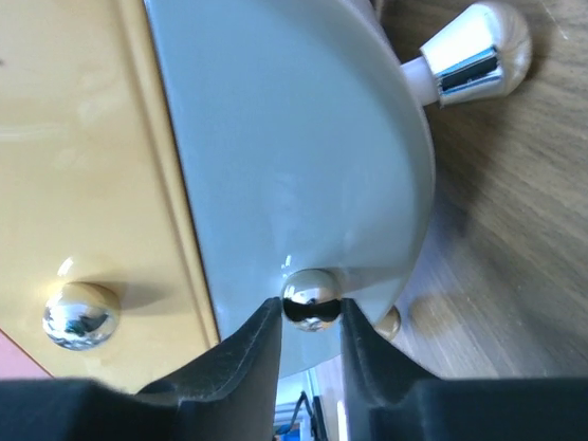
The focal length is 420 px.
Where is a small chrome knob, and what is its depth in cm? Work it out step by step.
Pixel: (80, 320)
Edge pixels: (76, 349), (85, 284)
Apparent size = √((85 - 76)² + (349 - 284)²) = 66 px
True size ≈ 2.2 cm
Distance from the camera = focal length · true size / apparent size = 420 · 2.2 / 66 = 14.0 cm
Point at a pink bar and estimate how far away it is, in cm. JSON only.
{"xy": [0, 355], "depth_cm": 15.6}
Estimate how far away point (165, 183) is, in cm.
11.8
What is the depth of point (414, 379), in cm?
7.7
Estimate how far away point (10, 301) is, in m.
0.14
